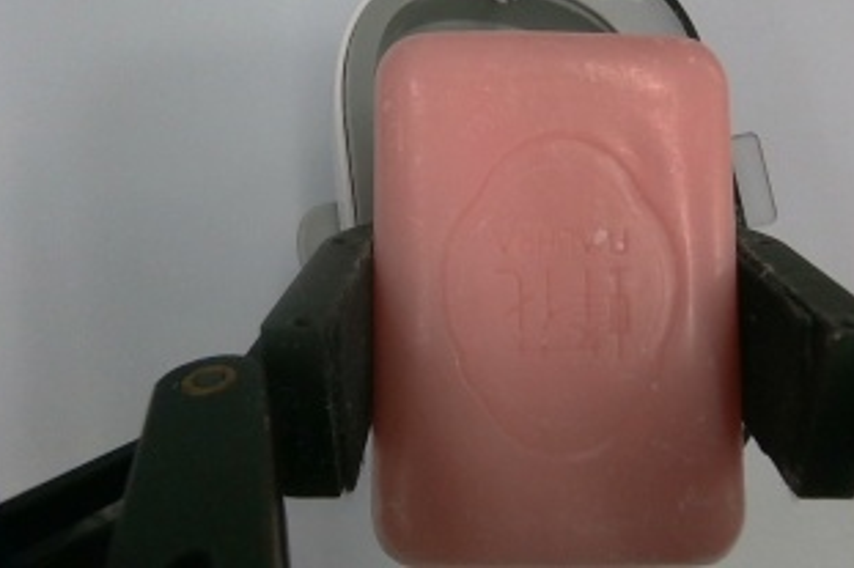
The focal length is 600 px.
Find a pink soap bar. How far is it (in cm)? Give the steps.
Location: (558, 423)
Edge pixels: (377, 299), (734, 299)
Size in pixels = 734 - 377 = 357 px
Physical size ~ 4.5 cm
Depth = focal length * physical size / size in pixels = 600 * 4.5 / 357 = 7.6 cm
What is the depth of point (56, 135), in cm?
16.5
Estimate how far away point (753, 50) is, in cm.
21.1
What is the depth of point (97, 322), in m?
0.157
